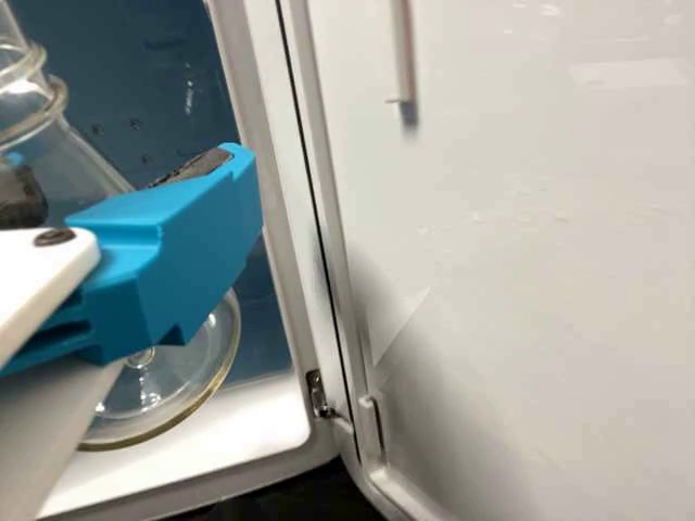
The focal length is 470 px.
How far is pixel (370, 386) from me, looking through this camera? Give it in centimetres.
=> approximately 23.7 centimetres
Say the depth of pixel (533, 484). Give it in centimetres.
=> approximately 16.6 centimetres
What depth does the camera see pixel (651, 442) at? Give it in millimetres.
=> approximately 123 millimetres
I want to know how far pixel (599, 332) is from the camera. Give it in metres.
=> approximately 0.124 metres
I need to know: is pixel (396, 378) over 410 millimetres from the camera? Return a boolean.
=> false
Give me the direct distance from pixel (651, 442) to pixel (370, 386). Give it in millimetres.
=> approximately 133 millimetres
